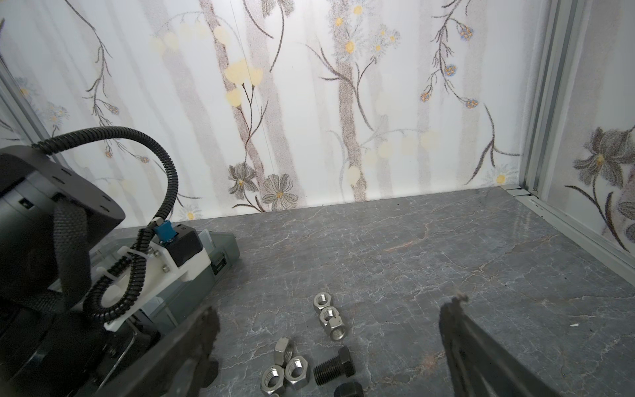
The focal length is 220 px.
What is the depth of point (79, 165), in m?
0.626
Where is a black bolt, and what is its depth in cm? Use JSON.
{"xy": [338, 366], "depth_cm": 22.9}
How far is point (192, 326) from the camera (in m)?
0.088
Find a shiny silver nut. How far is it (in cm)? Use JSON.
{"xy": [296, 373], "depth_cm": 24.7}
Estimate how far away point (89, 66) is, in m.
0.523
